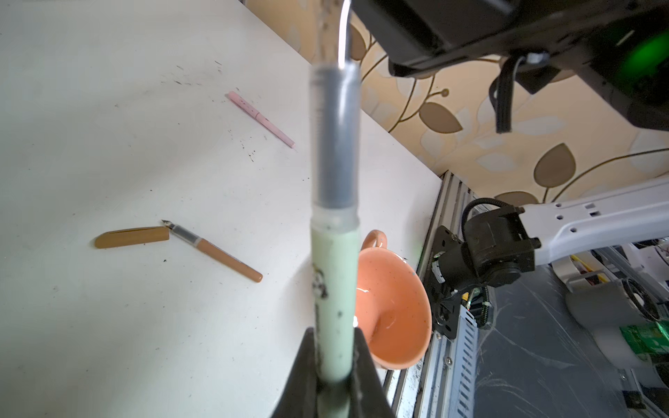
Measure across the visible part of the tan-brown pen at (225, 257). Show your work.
True span ≈ 12.6 cm
Opposite edges: (162, 221), (261, 279)
Apparent span = √((261 - 162)² + (279 - 221)²) = 115 px
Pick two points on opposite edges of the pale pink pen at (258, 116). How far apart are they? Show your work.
True span ≈ 14.2 cm
Opposite edges: (229, 93), (294, 145)
Apparent span = √((294 - 229)² + (145 - 93)²) = 83 px
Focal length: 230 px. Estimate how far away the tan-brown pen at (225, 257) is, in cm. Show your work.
Distance from the camera = focal length · true span / apparent span = 230 · 12.6 / 115 = 25.2 cm
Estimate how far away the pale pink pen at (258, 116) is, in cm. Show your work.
Distance from the camera = focal length · true span / apparent span = 230 · 14.2 / 83 = 39.3 cm
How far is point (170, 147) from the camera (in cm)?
31.4
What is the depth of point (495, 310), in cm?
42.9
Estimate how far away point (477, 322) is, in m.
0.401
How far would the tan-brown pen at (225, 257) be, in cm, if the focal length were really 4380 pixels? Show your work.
Distance from the camera = focal length · true span / apparent span = 4380 · 12.6 / 115 = 479.9 cm
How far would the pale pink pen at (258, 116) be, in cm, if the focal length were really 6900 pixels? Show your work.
Distance from the camera = focal length · true span / apparent span = 6900 · 14.2 / 83 = 1180.5 cm
